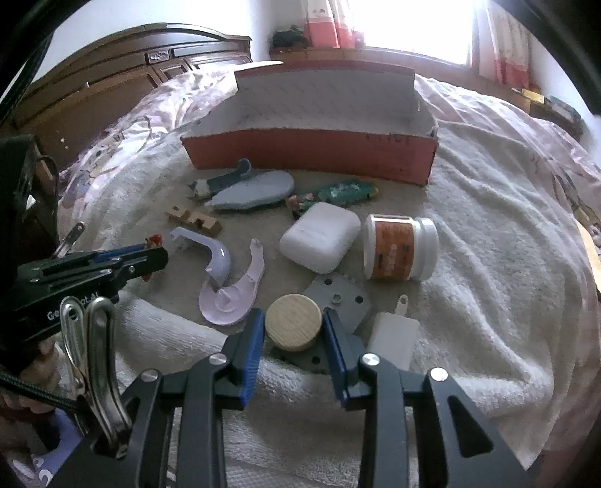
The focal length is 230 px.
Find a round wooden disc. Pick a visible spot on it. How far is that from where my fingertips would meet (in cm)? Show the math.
Where the fingertips would meet: pixel (292, 320), depth ≈ 12.9 cm
Round wooden disc: pixel (293, 319), depth ≈ 11.7 cm
Ahead = object depth - fingertip depth = 11.7 - 12.9 = -1.2 cm
Right of the fingertips ≈ 0.0 cm
Down from the fingertips ≈ -0.4 cm
Total distance = √(ahead² + right² + down²) = √((-1.2)² + 0.0² + (-0.4)²) = 1.3 cm
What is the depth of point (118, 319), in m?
0.131
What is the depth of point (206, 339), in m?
0.120
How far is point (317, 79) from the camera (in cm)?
25.9
